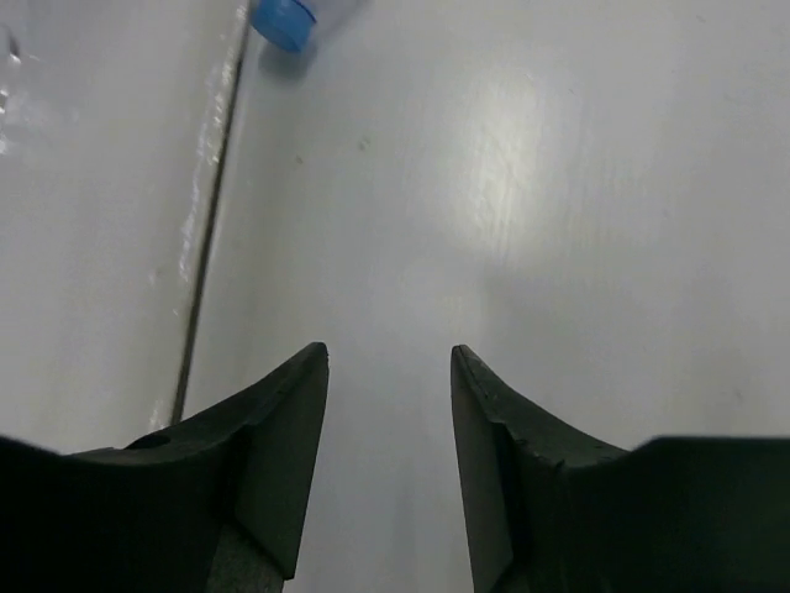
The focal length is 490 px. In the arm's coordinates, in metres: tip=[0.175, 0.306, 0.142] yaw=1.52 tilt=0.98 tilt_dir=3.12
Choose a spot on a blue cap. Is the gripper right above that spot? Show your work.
Blue cap: at (284, 21)
Going straight down, the gripper lands at: (408, 350)
Offset right in the picture ≈ -0.067 m
Offset up in the picture ≈ 0.180 m
Picture right, in the arm's axes = (cos(yaw), sin(yaw)) = (cos(1.52), sin(1.52)) = (0.051, 0.999)
Picture up, in the arm's axes = (-sin(yaw), cos(yaw)) = (-0.999, 0.051)
Move = offset right × picture right + offset up × picture up = -0.067 × (0.051, 0.999) + 0.180 × (-0.999, 0.051) = (-0.183, -0.058) m
Target = tip + move = (0.175, 0.306) + (-0.183, -0.058) = (-0.008, 0.248) m
Distance to move = √((-0.183)² + (-0.058)²) = 0.192 m
Lined up (within 0.02 m)? 0.192 ≥ 0.02, so no
